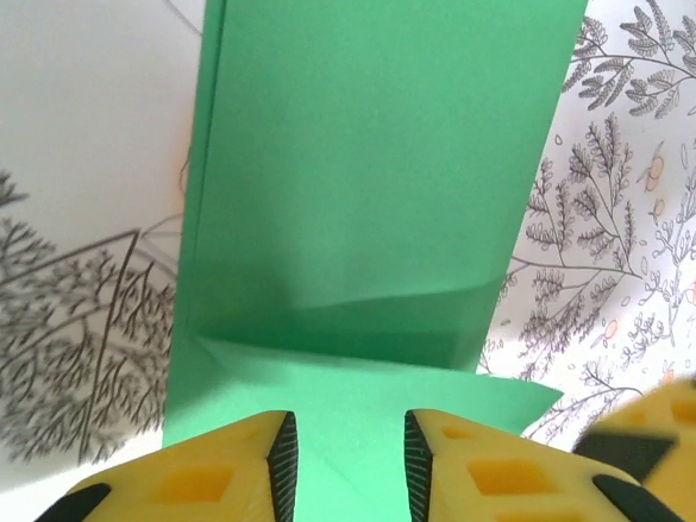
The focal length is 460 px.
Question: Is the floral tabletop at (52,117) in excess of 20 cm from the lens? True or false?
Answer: false

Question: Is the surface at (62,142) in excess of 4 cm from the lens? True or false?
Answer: true

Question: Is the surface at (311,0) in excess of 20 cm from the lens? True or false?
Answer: false

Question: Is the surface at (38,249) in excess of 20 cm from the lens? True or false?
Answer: false

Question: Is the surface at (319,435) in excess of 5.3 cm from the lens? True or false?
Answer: true

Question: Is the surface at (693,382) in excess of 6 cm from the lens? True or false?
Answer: true

